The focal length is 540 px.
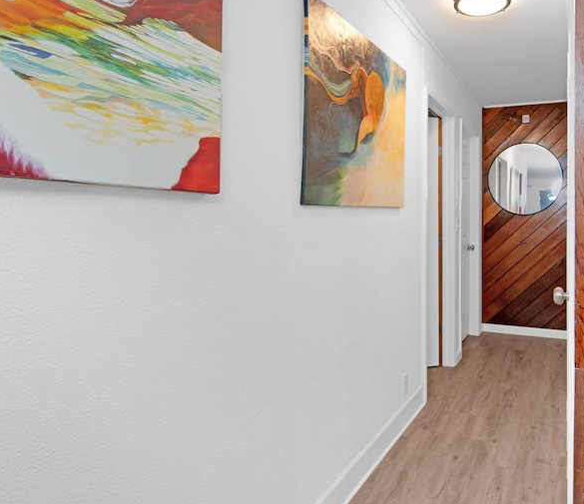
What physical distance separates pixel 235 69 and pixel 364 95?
36.9 inches

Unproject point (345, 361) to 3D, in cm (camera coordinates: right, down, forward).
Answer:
(23, 47, 231)

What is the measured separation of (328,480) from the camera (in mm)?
2179

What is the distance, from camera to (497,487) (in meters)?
2.45

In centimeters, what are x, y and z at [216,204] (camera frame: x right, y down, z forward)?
(-21, -13, 149)

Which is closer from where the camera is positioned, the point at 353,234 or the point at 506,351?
the point at 353,234

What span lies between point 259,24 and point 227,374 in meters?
1.07

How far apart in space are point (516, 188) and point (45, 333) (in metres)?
5.19

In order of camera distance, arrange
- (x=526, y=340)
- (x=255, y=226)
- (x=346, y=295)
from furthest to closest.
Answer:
(x=526, y=340) > (x=346, y=295) > (x=255, y=226)

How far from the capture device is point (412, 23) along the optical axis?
3.13m

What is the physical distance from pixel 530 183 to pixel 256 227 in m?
4.46

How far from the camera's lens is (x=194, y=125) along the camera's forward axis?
1344mm

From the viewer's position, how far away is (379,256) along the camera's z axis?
272 centimetres

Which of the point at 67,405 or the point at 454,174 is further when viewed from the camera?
the point at 454,174

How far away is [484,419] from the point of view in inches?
128

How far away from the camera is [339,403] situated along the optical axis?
2266 mm

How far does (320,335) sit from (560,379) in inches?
107

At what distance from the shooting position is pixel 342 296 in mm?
2280

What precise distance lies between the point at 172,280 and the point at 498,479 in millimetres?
1994

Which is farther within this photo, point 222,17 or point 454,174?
point 454,174

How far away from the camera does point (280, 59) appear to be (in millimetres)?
1786

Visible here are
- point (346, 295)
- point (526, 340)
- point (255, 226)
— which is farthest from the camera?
point (526, 340)

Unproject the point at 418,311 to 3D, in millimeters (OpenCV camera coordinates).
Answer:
(803, 379, 3410)
